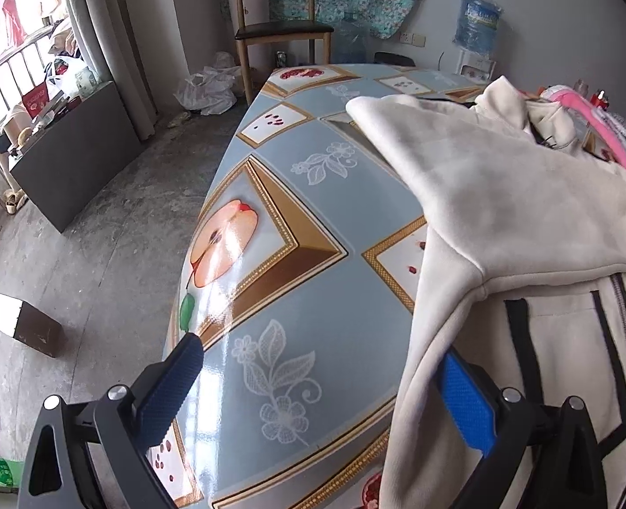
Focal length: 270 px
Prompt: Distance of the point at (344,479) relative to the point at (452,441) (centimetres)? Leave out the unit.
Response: 5.2

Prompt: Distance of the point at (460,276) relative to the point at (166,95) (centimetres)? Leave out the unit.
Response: 166.8

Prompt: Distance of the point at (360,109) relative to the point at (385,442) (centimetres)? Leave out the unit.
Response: 25.0

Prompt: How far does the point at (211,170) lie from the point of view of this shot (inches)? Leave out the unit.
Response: 37.6

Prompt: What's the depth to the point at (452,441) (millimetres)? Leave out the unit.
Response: 90

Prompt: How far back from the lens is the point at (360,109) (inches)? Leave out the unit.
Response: 8.7

